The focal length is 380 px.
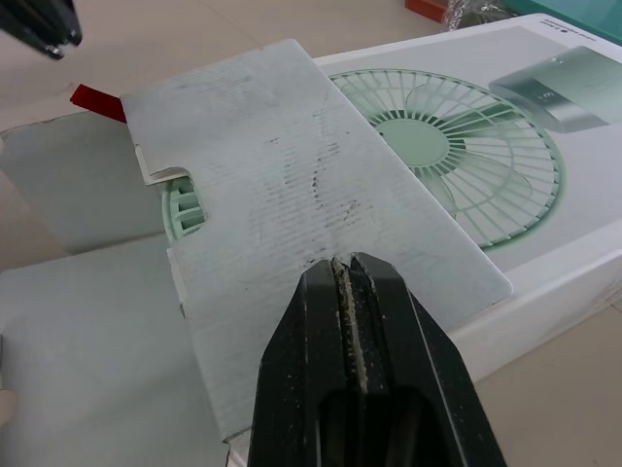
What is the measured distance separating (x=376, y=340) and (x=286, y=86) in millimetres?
122

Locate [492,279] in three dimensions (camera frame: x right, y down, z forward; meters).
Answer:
(0.049, 0.012, 0.101)

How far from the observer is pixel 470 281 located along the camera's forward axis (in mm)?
101

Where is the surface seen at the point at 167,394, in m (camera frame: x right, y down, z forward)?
(-0.059, 0.066, 0.158)

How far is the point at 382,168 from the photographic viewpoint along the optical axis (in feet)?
0.419

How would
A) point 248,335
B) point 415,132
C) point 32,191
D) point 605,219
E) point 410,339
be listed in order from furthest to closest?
point 32,191 > point 415,132 > point 605,219 > point 248,335 > point 410,339

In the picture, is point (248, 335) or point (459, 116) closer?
point (248, 335)

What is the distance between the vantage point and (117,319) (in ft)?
0.586

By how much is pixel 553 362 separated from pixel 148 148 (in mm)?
196

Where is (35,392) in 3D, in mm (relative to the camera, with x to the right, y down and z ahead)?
(-113, 65, 157)

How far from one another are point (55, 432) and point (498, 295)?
6.59 inches

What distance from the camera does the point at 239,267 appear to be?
108mm

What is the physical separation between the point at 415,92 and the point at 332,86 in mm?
36

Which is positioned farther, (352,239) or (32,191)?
(32,191)

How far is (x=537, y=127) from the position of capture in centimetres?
14.8

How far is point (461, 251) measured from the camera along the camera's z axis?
4.21 inches

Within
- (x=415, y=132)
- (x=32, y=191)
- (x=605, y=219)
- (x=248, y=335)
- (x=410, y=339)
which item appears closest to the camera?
(x=410, y=339)

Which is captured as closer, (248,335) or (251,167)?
(248,335)

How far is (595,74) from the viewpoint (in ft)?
0.566

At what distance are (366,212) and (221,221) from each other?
0.147 ft

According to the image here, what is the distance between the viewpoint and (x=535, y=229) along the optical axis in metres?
0.117

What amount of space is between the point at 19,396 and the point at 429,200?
0.582 ft

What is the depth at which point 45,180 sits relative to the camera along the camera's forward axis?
0.558 feet
